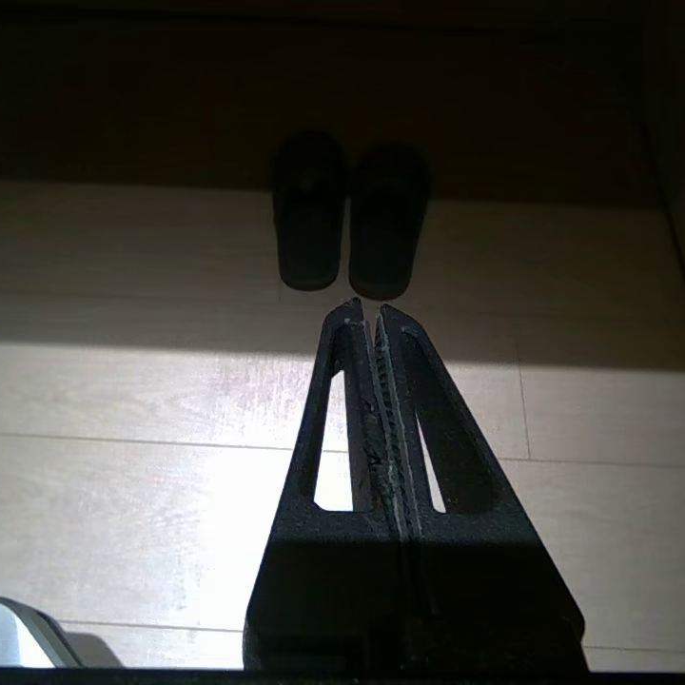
Prompt: open gripper how much for the black shoe located at (x=310, y=165) in centimetres? Leave out the unit.
Response: 9.6

